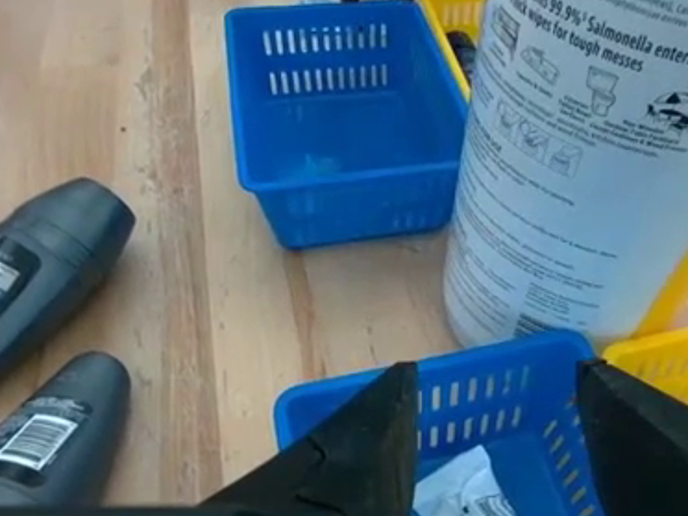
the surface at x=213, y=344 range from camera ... 11.0 inches
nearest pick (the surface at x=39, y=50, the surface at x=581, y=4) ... The surface at x=581, y=4
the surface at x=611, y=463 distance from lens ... 3.3 inches
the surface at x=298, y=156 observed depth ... 14.2 inches
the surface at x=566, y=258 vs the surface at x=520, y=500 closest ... The surface at x=566, y=258
